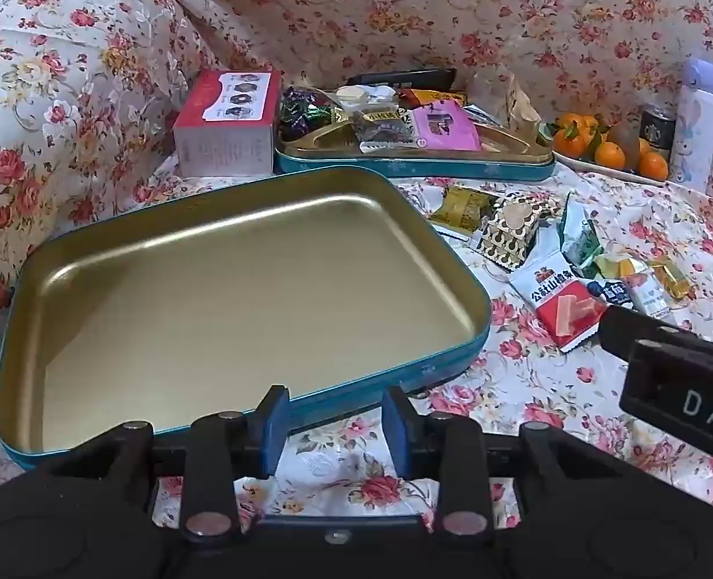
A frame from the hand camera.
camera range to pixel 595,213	0.400 metres
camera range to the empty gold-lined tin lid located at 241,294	0.304 metres
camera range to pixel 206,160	0.403 metres
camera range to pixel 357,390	0.218 metres
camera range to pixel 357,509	0.215 metres
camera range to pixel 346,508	0.215 metres
